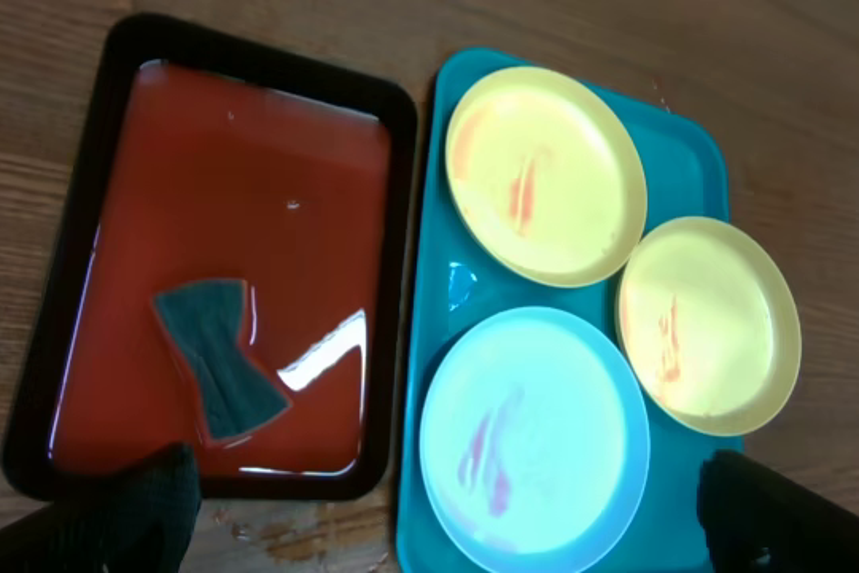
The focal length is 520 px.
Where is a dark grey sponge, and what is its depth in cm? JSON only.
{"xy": [221, 354], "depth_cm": 29.1}
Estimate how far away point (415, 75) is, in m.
0.409
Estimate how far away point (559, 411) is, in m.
0.390
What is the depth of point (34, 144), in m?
0.300
